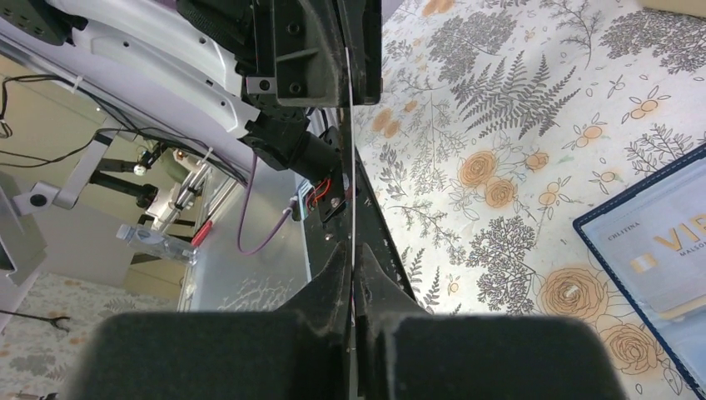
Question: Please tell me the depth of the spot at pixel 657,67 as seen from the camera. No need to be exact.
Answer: 259mm.

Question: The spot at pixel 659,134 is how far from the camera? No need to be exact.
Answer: 238mm.

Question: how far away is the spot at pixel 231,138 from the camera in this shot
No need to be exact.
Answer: 813mm.

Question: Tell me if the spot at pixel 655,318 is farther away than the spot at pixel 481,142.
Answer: No.

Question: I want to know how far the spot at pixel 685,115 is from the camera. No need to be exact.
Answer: 232mm.

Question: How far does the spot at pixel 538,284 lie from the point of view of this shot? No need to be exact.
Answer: 252mm.

